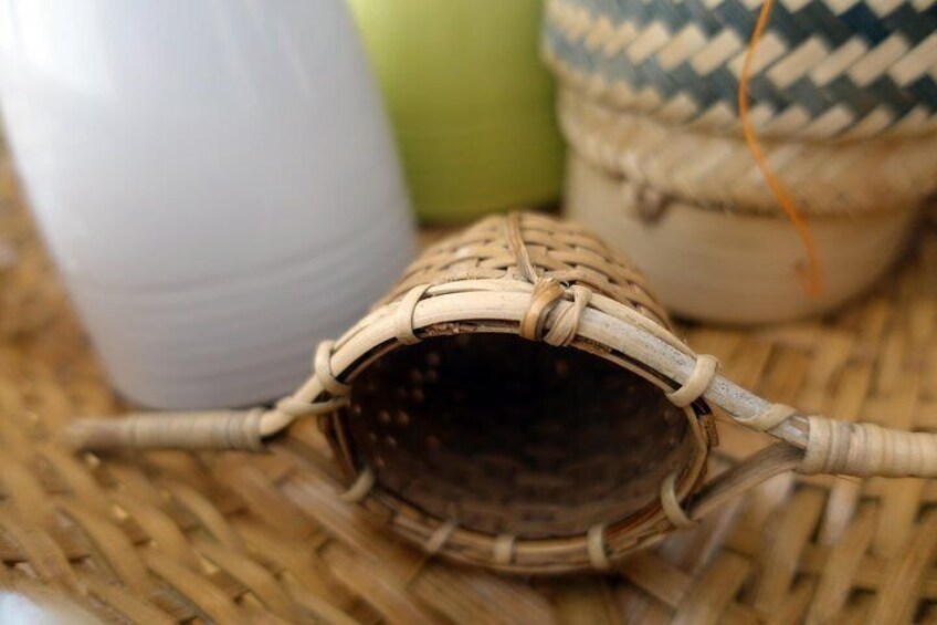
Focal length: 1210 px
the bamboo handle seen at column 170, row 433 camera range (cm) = 25.7
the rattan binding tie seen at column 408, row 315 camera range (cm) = 21.0
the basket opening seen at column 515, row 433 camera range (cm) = 26.9
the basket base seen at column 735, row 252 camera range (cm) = 29.3
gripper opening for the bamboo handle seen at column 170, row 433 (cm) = 0.8
